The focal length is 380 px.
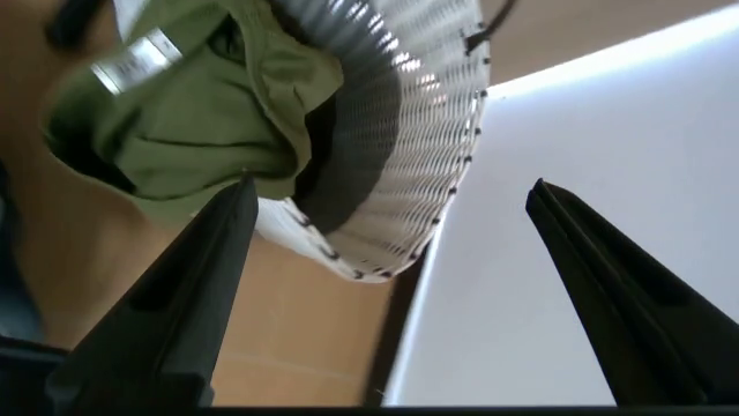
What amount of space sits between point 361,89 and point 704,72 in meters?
0.56

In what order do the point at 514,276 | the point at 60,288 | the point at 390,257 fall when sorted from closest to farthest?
the point at 390,257
the point at 60,288
the point at 514,276

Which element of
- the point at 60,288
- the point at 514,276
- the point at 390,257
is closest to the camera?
the point at 390,257

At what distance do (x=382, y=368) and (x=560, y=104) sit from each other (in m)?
0.69

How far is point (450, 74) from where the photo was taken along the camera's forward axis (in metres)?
0.46

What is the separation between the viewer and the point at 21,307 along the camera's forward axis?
0.50 metres

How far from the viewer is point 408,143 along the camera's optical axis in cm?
51.4

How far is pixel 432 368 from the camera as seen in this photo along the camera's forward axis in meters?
0.76

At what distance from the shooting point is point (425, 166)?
0.47 metres

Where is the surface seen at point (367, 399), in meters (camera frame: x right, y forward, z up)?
(0.000, 0.850, -0.425)

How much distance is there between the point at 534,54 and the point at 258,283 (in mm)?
762

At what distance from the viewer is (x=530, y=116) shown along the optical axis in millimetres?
825

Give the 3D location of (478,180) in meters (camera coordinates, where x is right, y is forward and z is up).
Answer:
(0.259, 0.880, 0.070)

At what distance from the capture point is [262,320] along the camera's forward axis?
71.5 centimetres

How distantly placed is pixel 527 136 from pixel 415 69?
424 millimetres

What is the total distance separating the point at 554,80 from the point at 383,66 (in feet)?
1.49

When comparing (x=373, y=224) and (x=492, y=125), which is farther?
(x=492, y=125)

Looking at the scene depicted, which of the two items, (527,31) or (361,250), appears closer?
(361,250)

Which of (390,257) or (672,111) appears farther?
(672,111)

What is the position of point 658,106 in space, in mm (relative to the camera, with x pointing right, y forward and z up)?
(504, 646, 181)

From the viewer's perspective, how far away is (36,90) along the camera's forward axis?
51.8 centimetres

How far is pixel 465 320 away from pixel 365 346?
0.24m

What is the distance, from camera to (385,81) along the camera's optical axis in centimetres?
55.6
